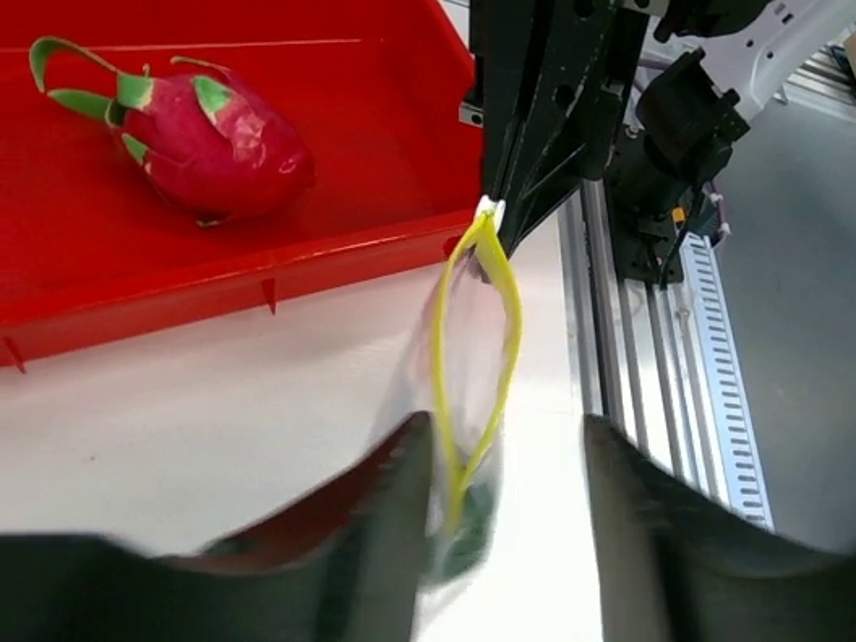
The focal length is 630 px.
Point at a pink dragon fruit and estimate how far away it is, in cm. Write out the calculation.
Pixel: (219, 119)
Edge pixels: (133, 159), (213, 63)
Apparent size = √((213 - 133)² + (159 - 63)²) = 125 px
Real size ≈ 8.2 cm
Depth = focal length × real size / apparent size = 630 × 8.2 / 125 = 41.3 cm
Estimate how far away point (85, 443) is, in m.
0.366
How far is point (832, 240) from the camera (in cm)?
73.3
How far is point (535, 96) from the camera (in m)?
0.252
